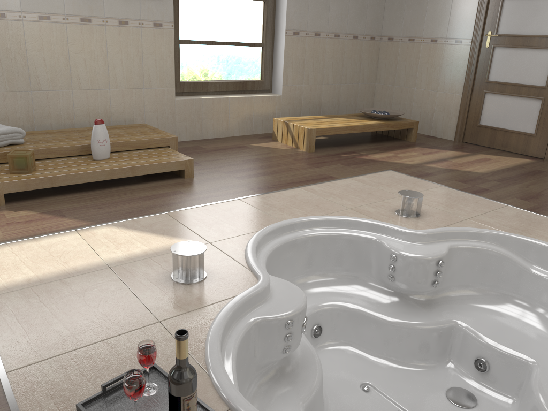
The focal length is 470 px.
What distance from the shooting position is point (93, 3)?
374cm

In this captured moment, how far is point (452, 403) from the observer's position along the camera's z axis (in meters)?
2.29

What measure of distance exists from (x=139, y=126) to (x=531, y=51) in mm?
3706

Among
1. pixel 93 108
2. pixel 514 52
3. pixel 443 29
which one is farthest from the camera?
pixel 443 29

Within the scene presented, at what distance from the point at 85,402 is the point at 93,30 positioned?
130 inches

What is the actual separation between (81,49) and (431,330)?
3.29 m

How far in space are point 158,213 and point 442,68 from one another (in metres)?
3.90

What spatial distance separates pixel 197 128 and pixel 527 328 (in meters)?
3.29

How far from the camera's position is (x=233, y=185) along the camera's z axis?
10.8 feet

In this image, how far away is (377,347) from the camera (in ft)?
8.44

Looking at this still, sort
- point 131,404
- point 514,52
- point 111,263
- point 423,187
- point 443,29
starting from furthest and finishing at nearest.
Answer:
1. point 443,29
2. point 514,52
3. point 423,187
4. point 111,263
5. point 131,404

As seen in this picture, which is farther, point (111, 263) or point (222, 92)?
point (222, 92)

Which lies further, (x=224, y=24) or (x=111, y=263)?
(x=224, y=24)

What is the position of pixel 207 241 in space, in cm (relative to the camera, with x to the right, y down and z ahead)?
(-33, 18, 239)

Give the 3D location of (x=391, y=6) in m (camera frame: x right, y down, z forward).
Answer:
(1.39, -2.36, 5.62)

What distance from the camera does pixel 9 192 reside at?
2707mm

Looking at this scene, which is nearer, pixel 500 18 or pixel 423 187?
pixel 423 187

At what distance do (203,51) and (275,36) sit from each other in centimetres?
88

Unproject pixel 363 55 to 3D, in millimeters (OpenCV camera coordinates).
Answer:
(1080, -1803, 5720)

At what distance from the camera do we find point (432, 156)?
447 cm

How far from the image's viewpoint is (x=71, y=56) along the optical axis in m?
3.75

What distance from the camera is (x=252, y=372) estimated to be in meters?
1.89

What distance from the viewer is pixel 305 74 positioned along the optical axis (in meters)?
5.26
